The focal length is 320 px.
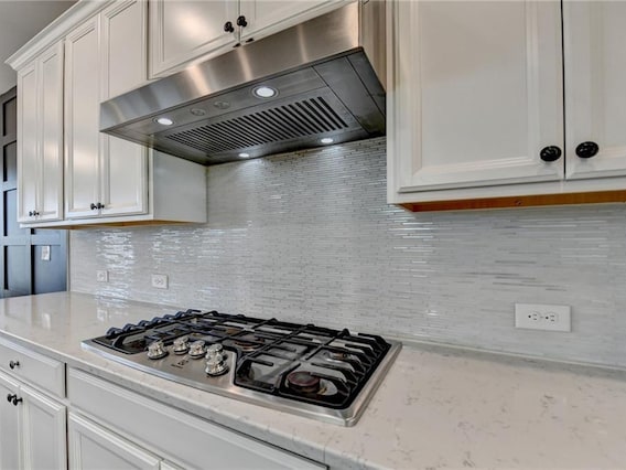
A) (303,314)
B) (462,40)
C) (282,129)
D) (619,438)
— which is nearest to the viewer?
(619,438)

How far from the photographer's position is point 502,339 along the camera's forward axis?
3.45 ft

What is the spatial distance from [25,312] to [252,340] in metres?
1.42

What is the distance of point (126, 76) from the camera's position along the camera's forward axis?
4.58 ft

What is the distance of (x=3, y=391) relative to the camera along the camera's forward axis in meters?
1.40

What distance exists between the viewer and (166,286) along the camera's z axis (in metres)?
1.76

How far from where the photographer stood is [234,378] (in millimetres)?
811

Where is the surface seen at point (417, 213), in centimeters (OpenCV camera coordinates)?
(37, -8, 116)

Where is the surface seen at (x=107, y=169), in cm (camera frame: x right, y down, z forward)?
(-101, -32, 153)

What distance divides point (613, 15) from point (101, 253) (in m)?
2.53

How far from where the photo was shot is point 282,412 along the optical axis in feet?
2.30

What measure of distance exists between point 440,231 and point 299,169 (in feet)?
2.07

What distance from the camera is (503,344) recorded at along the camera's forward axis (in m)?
1.05

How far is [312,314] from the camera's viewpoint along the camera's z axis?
4.45 feet

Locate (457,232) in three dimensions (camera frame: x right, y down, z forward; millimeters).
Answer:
(488, -9, 1109)

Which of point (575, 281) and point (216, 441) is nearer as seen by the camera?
point (216, 441)

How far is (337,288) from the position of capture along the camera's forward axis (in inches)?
51.5

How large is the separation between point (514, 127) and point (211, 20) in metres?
1.02

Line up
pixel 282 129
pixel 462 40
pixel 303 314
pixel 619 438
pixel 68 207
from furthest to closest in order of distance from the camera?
pixel 68 207 → pixel 303 314 → pixel 282 129 → pixel 462 40 → pixel 619 438

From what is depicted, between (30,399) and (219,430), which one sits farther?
(30,399)

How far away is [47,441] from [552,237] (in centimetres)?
189

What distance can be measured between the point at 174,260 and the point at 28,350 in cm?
71

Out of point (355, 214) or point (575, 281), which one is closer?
point (575, 281)
